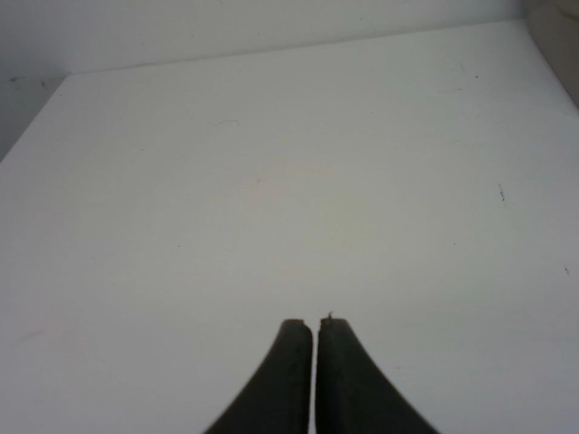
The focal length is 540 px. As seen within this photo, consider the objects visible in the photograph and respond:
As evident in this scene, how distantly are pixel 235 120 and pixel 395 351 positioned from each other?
26.6 cm

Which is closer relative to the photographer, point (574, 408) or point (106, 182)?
point (574, 408)

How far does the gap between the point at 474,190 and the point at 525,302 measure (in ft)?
0.310

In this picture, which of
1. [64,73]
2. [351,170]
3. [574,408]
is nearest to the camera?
[574,408]

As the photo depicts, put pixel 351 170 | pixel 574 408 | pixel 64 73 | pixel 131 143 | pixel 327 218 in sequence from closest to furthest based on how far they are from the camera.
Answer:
pixel 574 408 → pixel 327 218 → pixel 351 170 → pixel 131 143 → pixel 64 73

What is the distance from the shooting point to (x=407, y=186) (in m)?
0.364

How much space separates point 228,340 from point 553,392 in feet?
0.522

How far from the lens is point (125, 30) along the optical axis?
0.565 metres

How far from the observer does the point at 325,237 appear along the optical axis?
0.339 meters

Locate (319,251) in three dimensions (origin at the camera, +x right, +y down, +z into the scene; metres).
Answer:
(0.018, 0.021, 0.330)

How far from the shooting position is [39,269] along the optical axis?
359 mm

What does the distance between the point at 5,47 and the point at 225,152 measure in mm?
322

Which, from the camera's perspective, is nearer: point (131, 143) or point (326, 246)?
point (326, 246)

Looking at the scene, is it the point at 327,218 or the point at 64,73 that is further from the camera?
the point at 64,73

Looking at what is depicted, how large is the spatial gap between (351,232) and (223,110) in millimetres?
202

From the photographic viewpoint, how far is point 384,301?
0.294 metres

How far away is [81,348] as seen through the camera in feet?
0.991

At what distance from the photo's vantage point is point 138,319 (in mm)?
312

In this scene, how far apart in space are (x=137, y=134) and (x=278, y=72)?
147mm

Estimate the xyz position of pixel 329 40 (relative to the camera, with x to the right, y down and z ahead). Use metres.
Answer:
(0.041, -0.180, 0.557)

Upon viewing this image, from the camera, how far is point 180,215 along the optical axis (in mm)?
379

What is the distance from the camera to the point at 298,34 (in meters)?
0.556

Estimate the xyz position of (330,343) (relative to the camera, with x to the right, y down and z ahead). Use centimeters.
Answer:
(0.8, 2.4, 10.2)
